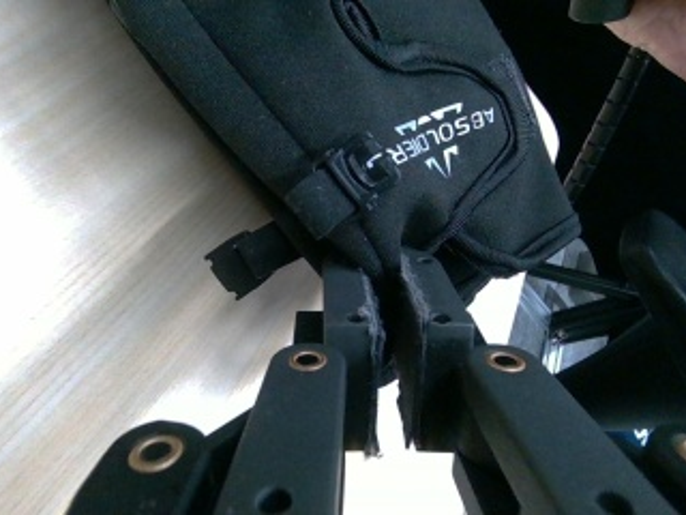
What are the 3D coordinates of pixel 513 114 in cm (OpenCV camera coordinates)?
(4.9, -4.1, 13.3)

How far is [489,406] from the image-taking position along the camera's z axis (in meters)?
0.06

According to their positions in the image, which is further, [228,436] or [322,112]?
[322,112]

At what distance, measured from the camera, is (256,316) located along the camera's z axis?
15.3cm

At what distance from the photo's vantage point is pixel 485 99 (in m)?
0.13

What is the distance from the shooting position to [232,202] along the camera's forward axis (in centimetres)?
16.2

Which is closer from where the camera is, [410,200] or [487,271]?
[410,200]

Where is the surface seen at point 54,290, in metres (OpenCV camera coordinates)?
(-0.076, 0.009, 0.120)

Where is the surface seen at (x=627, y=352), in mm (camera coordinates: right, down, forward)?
(207, 70, 340)

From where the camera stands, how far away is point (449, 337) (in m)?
0.08

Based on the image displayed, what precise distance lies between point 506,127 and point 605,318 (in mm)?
1214

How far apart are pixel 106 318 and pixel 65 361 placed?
0.048 feet

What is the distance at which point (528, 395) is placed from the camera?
64 mm

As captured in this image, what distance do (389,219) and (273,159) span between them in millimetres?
29

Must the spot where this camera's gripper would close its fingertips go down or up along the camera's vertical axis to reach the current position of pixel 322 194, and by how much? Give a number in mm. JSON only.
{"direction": "up", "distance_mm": 20}

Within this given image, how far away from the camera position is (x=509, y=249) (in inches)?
5.36

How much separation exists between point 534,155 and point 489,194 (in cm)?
2.3

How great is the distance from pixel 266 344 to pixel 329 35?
0.10 meters

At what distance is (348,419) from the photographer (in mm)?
81

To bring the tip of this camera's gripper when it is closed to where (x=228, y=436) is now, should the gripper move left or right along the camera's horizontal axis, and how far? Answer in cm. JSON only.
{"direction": "left", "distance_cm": 2.4}

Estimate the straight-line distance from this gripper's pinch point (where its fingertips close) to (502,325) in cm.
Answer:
14.3

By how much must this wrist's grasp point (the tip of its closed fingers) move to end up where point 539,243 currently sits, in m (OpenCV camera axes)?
(0.051, -0.012, 0.028)

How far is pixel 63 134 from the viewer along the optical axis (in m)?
0.13

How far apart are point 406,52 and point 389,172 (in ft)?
0.11

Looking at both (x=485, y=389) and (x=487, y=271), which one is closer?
(x=485, y=389)

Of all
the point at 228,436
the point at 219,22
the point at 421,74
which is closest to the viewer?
the point at 228,436

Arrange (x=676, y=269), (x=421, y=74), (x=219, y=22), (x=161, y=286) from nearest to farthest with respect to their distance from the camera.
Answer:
(x=219, y=22) < (x=421, y=74) < (x=161, y=286) < (x=676, y=269)
